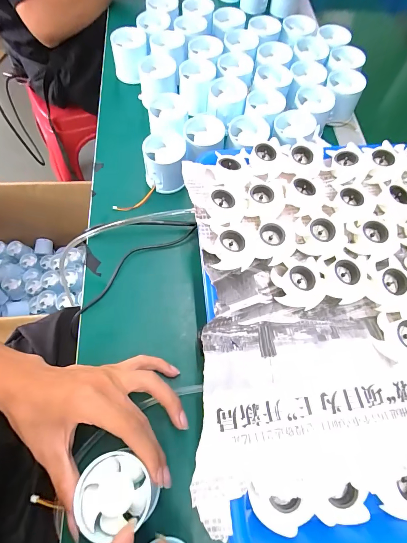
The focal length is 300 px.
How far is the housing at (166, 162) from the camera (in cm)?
37.9
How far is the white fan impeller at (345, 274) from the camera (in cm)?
25.0
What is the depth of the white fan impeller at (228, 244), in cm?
25.9
